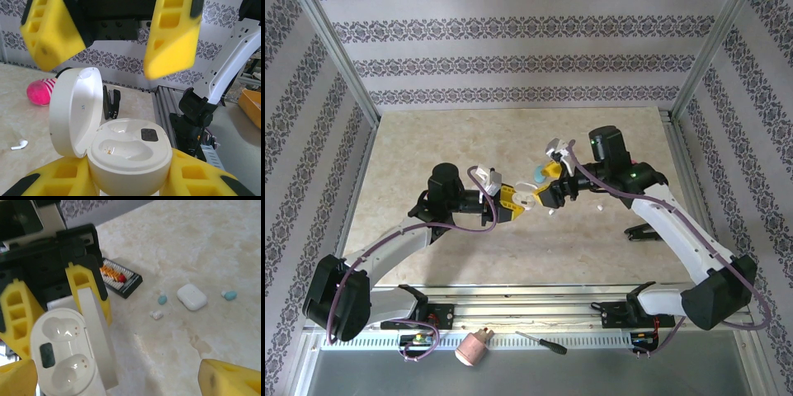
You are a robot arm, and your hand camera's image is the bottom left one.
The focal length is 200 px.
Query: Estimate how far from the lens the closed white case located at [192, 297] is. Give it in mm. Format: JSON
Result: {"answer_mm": 405}
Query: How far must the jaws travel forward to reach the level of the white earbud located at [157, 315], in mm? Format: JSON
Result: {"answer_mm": 284}
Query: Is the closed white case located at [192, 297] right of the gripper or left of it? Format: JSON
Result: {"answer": "right"}
